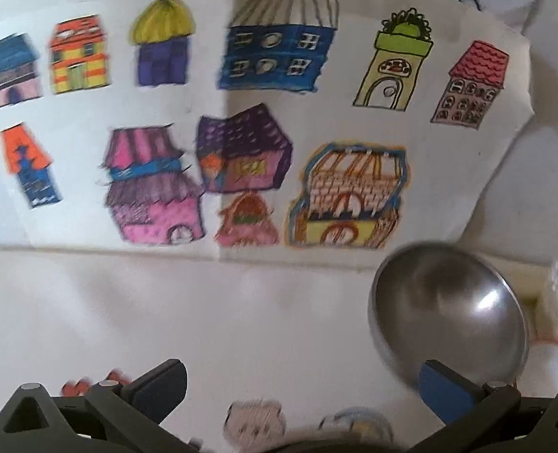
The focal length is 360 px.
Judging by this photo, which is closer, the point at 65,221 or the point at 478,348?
the point at 478,348

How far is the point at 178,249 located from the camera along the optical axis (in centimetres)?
29.7

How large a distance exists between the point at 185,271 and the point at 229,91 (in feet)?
0.504

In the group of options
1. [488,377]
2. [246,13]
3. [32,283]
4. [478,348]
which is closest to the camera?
[246,13]

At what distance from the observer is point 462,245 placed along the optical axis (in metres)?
0.292

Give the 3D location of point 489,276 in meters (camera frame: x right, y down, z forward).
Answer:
(0.167, 0.036, 0.248)

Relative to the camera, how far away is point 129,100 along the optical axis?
7.89 inches

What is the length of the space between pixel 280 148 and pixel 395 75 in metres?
0.087

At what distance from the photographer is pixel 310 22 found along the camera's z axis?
0.171 meters

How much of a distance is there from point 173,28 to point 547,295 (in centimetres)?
33.9

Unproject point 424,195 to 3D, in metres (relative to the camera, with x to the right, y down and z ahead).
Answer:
(0.108, -0.025, 0.254)

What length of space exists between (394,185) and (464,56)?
0.352 ft

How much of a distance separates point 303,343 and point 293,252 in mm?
76

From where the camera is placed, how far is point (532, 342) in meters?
0.223

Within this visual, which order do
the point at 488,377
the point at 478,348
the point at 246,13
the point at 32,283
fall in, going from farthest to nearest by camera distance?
1. the point at 32,283
2. the point at 478,348
3. the point at 488,377
4. the point at 246,13

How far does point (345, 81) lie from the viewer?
0.196 metres

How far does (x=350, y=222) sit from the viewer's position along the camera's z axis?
0.273m

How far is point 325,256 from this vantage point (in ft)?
0.969

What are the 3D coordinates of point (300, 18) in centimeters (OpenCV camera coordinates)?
(1.0, -11.2, 16.9)

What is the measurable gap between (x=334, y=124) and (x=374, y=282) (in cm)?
10.8

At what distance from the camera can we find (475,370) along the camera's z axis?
0.209 meters

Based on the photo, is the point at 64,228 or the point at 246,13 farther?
the point at 64,228

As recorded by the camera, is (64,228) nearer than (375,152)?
No
